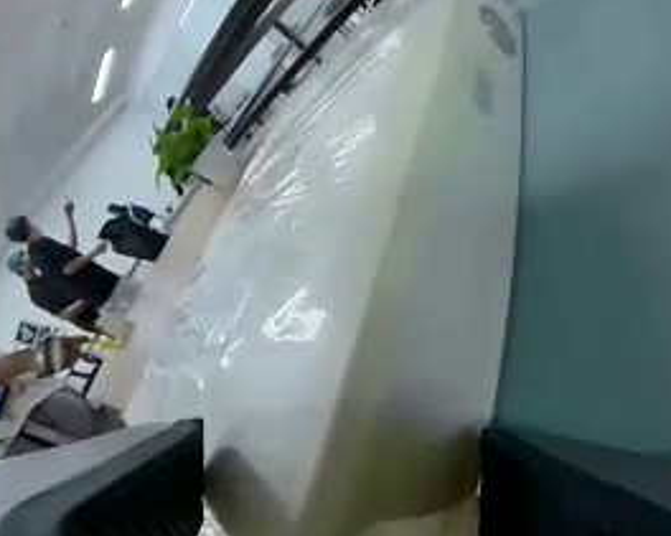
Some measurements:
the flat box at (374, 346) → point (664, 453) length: 7 centimeters
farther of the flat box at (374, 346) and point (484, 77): point (484, 77)
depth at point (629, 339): 8 centimeters
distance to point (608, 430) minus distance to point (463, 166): -5 centimeters
